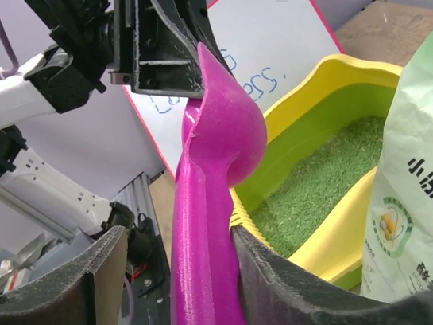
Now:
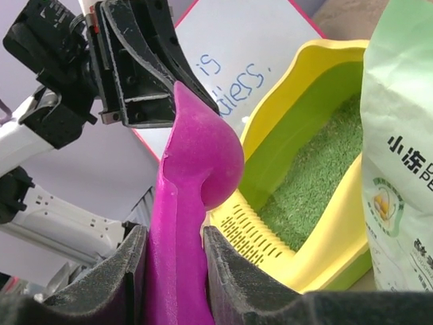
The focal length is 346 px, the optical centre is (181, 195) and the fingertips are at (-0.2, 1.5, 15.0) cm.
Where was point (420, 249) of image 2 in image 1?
[423, 273]
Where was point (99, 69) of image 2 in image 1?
[120, 26]
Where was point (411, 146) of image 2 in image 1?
[432, 170]
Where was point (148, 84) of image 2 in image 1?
[169, 49]
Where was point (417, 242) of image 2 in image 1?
[421, 266]
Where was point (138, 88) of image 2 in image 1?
[156, 52]
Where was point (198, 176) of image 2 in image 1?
[224, 160]
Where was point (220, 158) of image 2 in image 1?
[247, 143]
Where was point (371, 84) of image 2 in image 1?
[403, 102]
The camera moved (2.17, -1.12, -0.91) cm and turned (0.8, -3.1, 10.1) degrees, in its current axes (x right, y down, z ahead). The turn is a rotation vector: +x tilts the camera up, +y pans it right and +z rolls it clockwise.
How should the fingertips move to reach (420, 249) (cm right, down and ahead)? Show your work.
Same point in image 1: (423, 273)
Lens distortion: small
Corrected for the turn = (423, 273) rotated by (-0.8, 3.1, -10.1) degrees = (464, 234)
Disparity in x = 464 − 420 = 44 px
Pixels from centre = 464 − 181 = 283 px
Depth = (focal length × move right − pixels from centre × move ahead) / disparity = (346 × 2.17 − 283 × (-0.91)) / 44 = (750.82 − (-257.53)) / 44 = 1008.35 / 44 = 22.9 cm
Right of the camera ≈ 16.0 cm
Down from the camera ≈ 3.7 cm
Offset = (right, down, depth) − fingertips = (16.0, 3.7, 22.9) − (-0.2, 1.5, 15.0) = (16.2, 2.2, 7.9) cm
If I closed now, would that point be between the fingertips? no
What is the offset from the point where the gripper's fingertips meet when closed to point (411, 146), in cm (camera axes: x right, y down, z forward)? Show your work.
Same point in image 1: (432, 170)
Lens distortion: small
Corrected for the turn = (432, 170) rotated by (-0.8, 3.1, -10.1) degrees = (453, 127)
Disparity in x = 453 − 411 = 42 px
Pixels from centre = 453 − 181 = 272 px
Depth = (focal length × move right − pixels from centre × move ahead) / disparity = (346 × 2.17 − 272 × (-0.91)) / 42 = (750.82 − (-247.52)) / 42 = 998.34 / 42 = 23.8 cm
Right of the camera ≈ 16.0 cm
Down from the camera ≈ -3.4 cm
Offset = (right, down, depth) − fingertips = (16.0, -3.4, 23.8) − (-0.2, 1.5, 15.0) = (16.2, -4.9, 8.8) cm
If I closed now, would that point be between the fingertips? no
